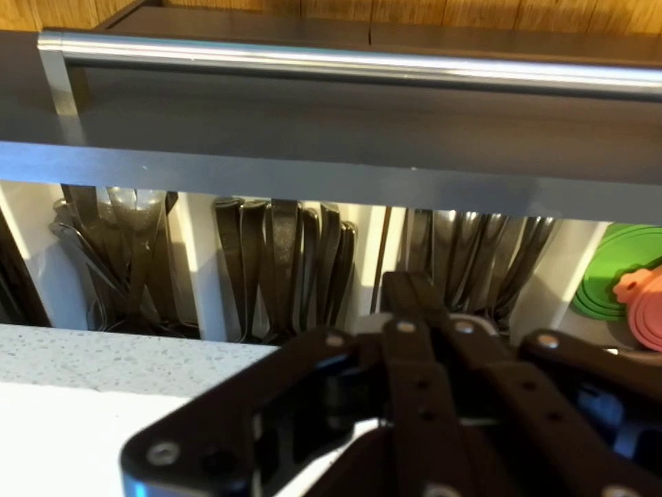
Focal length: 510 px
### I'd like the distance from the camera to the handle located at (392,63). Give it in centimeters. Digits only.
21.7

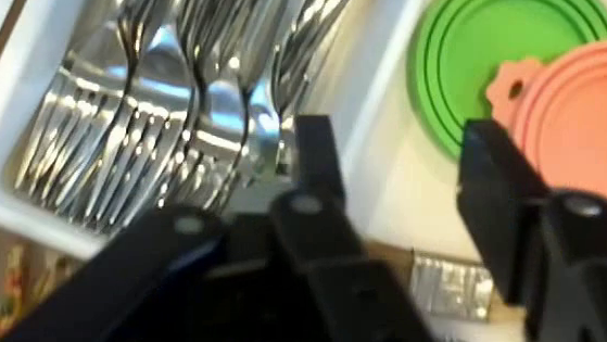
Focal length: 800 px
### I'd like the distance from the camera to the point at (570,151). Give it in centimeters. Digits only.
31.8

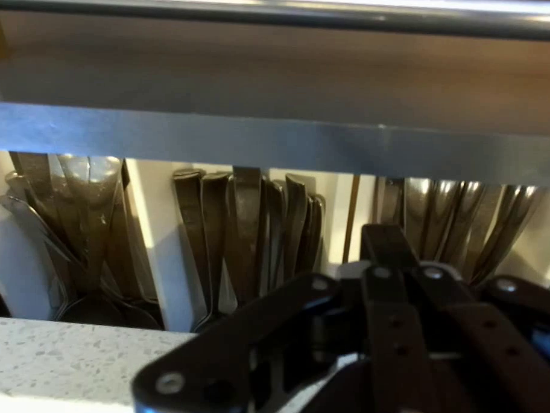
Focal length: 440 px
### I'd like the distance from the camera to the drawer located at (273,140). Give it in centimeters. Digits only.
15.6

